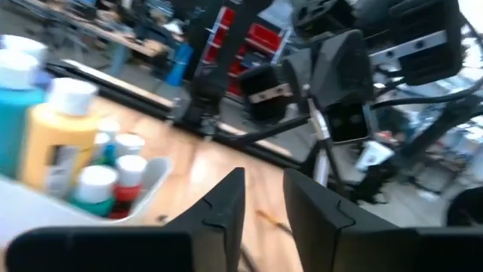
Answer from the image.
Input: Which way and how far, horizontally and vertically, to line the fingers up with the blue bottle at (x=20, y=95)?
Output: 18.8 cm left; 2.1 cm up
Input: Moving forward 4 cm along where it's aimed, does the hand stay short of the blue bottle at (x=20, y=95)?
Output: yes
Input: What distance lies between the yellow bottle at (x=63, y=123) and the tips of the gripper?
Output: roughly 17.2 cm
